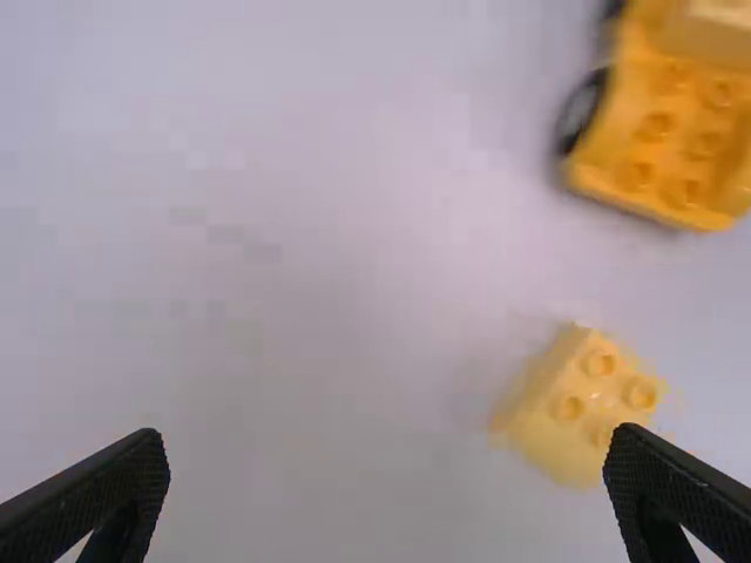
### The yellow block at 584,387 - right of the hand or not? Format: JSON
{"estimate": true}

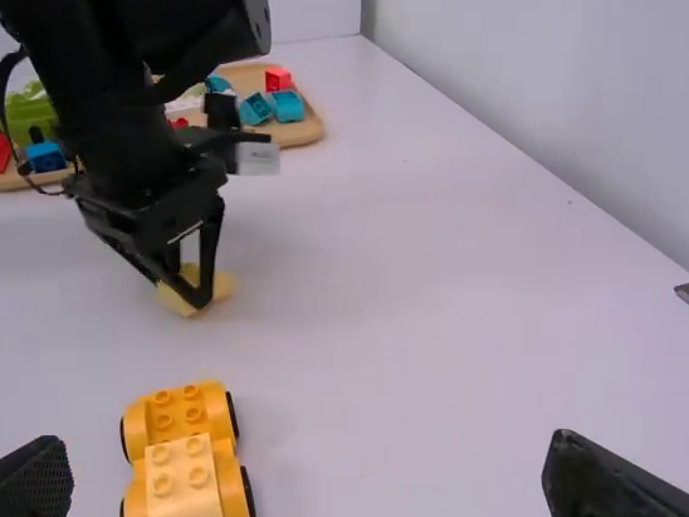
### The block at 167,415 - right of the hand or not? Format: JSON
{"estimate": false}

